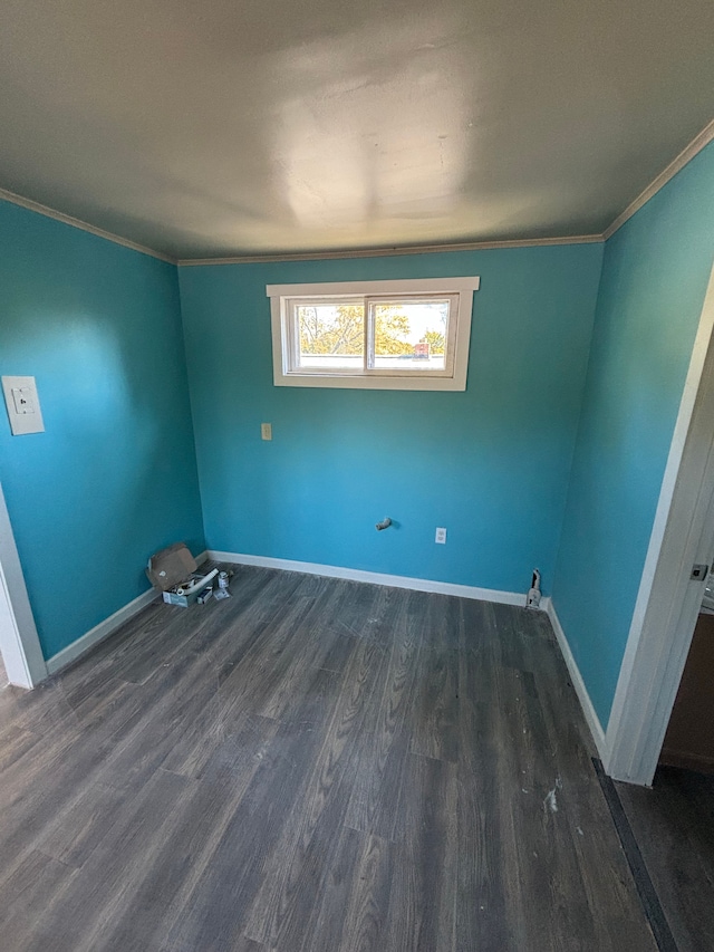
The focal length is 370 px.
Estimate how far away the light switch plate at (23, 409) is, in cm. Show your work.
Edge pixels: (17, 376), (28, 434)
True span: about 27.3 cm
Span in pixels = sqrt((28 - 17)^2 + (434 - 376)^2) = 59 px
Depth = focal length * true span / span in pixels = 370 * 27.3 / 59 = 171.2 cm
